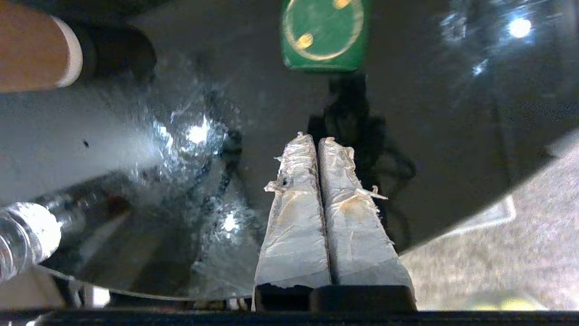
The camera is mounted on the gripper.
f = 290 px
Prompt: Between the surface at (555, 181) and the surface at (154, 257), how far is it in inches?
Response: 29.9 inches

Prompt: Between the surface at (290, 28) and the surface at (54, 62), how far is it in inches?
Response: 7.7 inches

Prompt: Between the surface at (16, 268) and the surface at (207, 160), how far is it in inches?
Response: 8.0 inches

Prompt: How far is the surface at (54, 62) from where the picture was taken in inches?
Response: 9.1 inches

